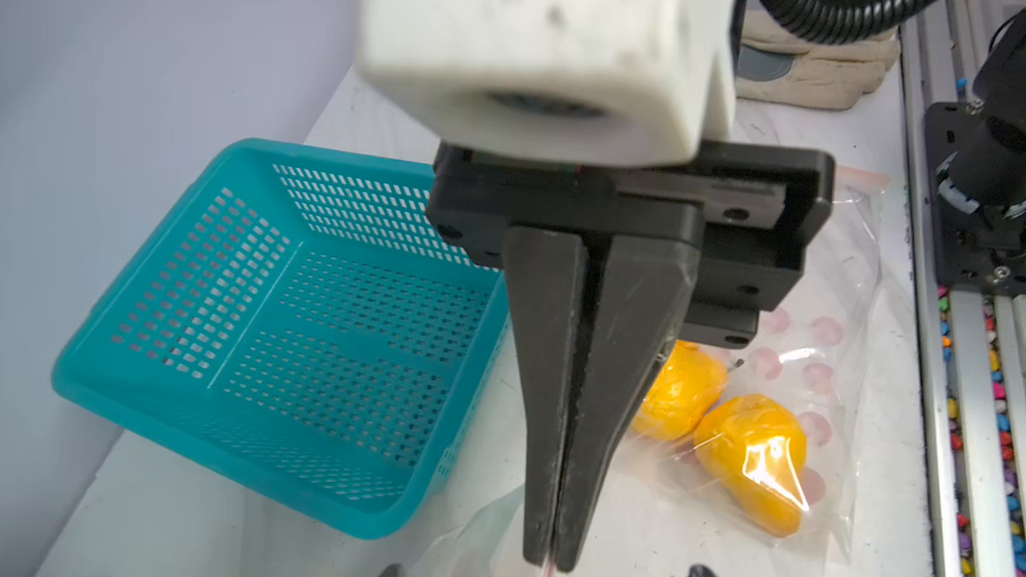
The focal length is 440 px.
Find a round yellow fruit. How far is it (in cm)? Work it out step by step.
Pixel: (751, 436)
Edges: (731, 492), (801, 426)
Size in pixels = √((801 - 731)² + (492 - 426)²) = 96 px
Actual size ≈ 6.0 cm
Depth = focal length × actual size / size in pixels = 440 × 6.0 / 96 = 27.5 cm
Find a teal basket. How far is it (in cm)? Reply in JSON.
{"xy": [289, 339], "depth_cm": 45.2}
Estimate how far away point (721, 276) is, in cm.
12.5
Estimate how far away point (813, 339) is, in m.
0.36
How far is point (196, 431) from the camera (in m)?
0.32
